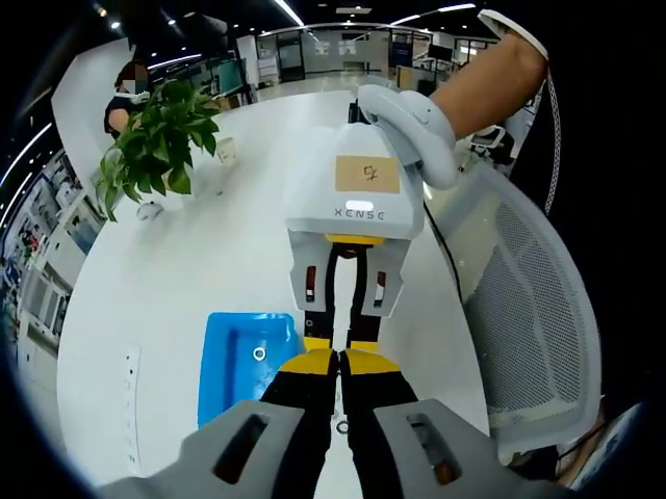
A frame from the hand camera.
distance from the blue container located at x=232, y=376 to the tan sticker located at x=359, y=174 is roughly 30.4 cm
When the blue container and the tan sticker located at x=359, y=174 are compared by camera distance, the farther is the blue container.
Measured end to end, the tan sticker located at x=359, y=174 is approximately 2.6 cm.
